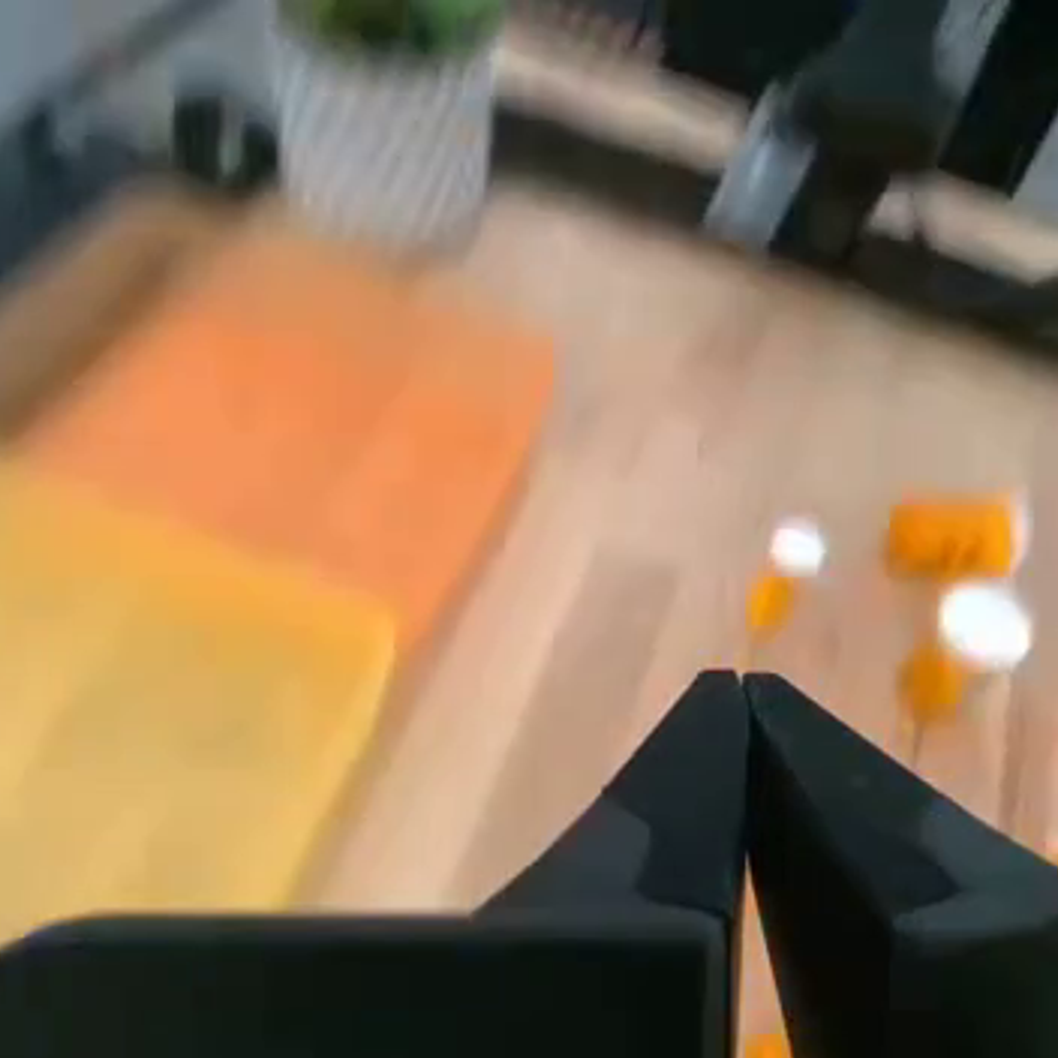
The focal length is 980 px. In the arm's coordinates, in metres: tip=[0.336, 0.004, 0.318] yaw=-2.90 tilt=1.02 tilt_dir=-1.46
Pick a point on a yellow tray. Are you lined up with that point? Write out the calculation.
Yellow tray: pixel (31, 704)
Spot straight below the gripper: below the image
Error right in the image ≈ -0.219 m
Error up in the image ≈ 0.151 m
Image right, in the arm's axes = (cos(yaw), sin(yaw)) = (cos(-2.90), sin(-2.90)) = (-0.971, -0.239)
Image up, in the arm's axes = (-sin(yaw), cos(yaw)) = (0.239, -0.971)
Move = error right × image right + error up × image up = -0.219 × (-0.971, -0.239) + 0.151 × (0.239, -0.971) = (0.249, -0.094) m
New position = tip + move = (0.336, 0.004) + (0.249, -0.094) = (0.585, -0.090) m
Length of the move = √(0.249² + (-0.094)²) = 0.266 m
Lined up (within 0.02 m)? 0.266 ≥ 0.02, so no
